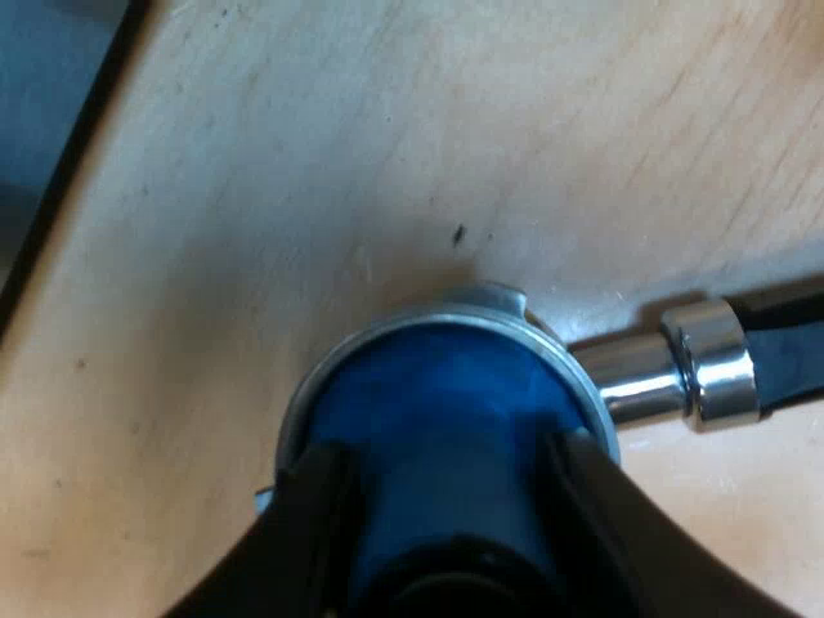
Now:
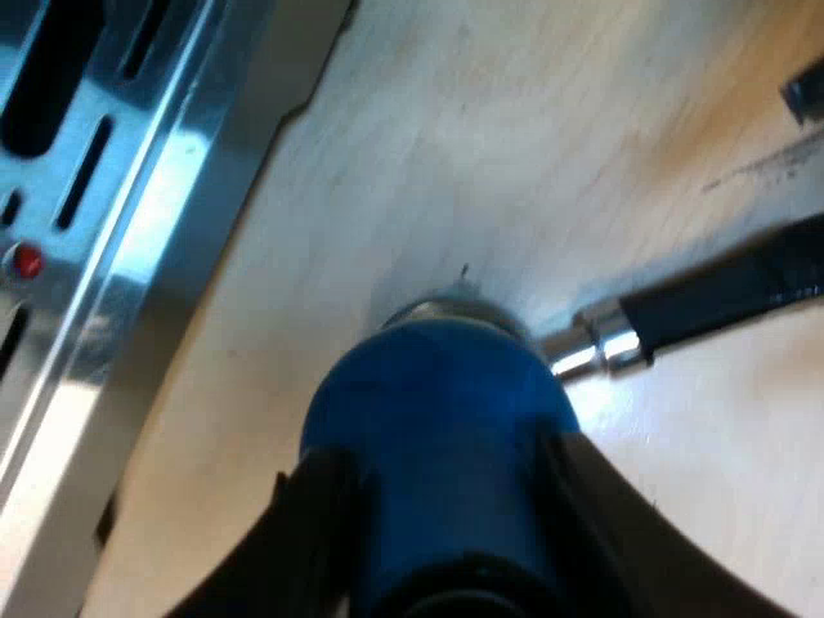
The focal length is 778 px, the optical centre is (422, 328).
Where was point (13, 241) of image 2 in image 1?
out of view
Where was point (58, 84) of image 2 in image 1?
out of view
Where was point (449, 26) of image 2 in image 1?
out of view
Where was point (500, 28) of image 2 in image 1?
out of view
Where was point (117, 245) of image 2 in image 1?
out of view
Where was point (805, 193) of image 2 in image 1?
out of view
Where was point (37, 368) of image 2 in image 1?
out of view
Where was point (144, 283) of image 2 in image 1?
out of view
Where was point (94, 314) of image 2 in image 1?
out of view
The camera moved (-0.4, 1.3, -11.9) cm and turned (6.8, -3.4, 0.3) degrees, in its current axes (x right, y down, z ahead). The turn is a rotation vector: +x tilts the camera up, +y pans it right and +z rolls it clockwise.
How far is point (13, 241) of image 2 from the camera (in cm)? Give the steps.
Same point in image 1: out of view, so can't triangulate
Estimated depth ≈ 22.9 cm
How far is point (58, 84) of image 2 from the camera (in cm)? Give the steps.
Same point in image 1: out of view, so can't triangulate
Estimated depth ≈ 23.7 cm
